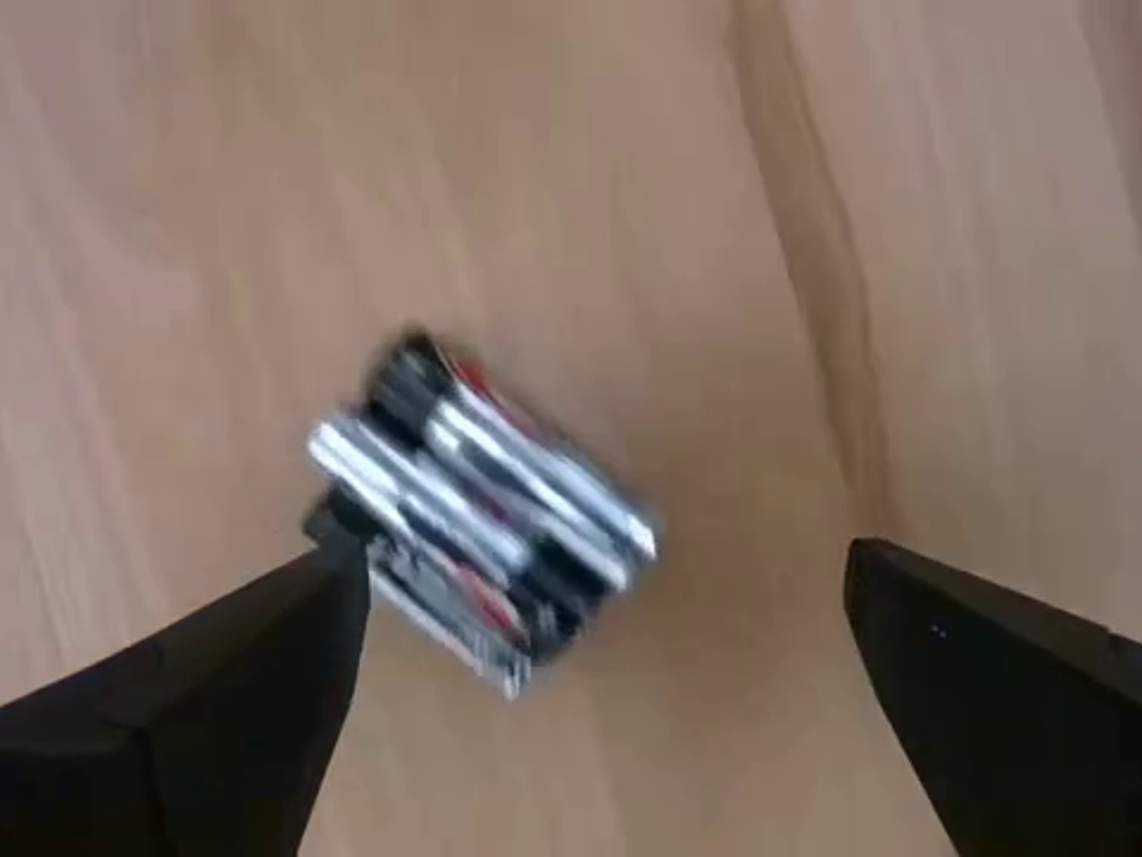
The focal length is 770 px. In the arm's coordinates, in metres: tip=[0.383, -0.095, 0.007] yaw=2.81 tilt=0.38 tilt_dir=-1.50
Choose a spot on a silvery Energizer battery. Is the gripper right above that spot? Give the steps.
Silvery Energizer battery: pixel (436, 403)
Where the gripper would land: (628, 568)
Offset right in the image ~ -0.028 m
Offset up in the image ~ 0.024 m
Image right, in the arm's axes = (cos(yaw), sin(yaw)) = (cos(2.81), sin(2.81)) = (-0.946, 0.326)
Image up, in the arm's axes = (-sin(yaw), cos(yaw)) = (-0.326, -0.946)
Move = offset right * image right + offset up * image up = -0.028 * (-0.946, 0.326) + 0.024 * (-0.326, -0.946) = (0.019, -0.032) m
New position = tip + move = (0.383, -0.095) + (0.019, -0.032) = (0.402, -0.127) m
Distance to move = sqrt(0.019**2 + (-0.032)**2) = 0.037 m
Lined up (within 0.02 m)? 0.037 >= 0.02, so no
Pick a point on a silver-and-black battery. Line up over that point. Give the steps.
Silver-and-black battery: pixel (505, 534)
Where the gripper would land: (628, 568)
Offset right in the image ~ -0.018 m
Offset up in the image ~ 0.004 m
Image right, in the arm's axes = (cos(yaw), sin(yaw)) = (cos(2.81), sin(2.81)) = (-0.946, 0.326)
Image up, in the arm's axes = (-sin(yaw), cos(yaw)) = (-0.326, -0.946)
Move = offset right * image right + offset up * image up = -0.018 * (-0.946, 0.326) + 0.004 * (-0.326, -0.946) = (0.016, -0.010) m
New position = tip + move = (0.383, -0.095) + (0.016, -0.010) = (0.399, -0.105) m
Distance to move = sqrt(0.016**2 + (-0.010)**2) = 0.019 m
Already lined up (within 0.02 m)? 0.019 < 0.02, so yes
